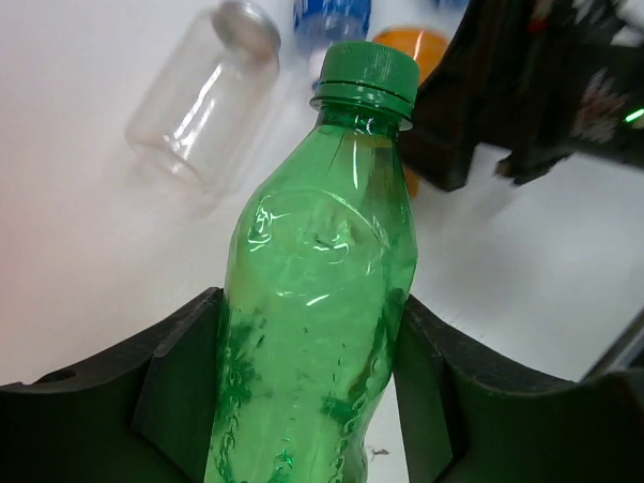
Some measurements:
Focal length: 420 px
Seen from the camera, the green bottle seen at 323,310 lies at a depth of 10.6cm.
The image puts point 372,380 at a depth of 11.4cm.
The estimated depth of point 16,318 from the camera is 29.3cm.
